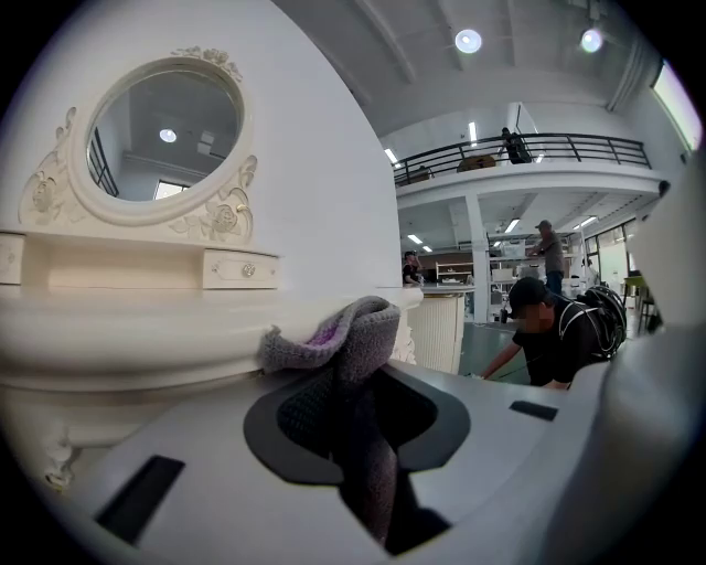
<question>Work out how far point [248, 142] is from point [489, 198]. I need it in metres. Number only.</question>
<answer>3.904</answer>
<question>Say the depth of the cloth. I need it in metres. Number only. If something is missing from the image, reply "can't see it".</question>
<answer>0.094</answer>
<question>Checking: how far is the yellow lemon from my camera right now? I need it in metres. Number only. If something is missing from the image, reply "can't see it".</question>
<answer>can't see it</answer>
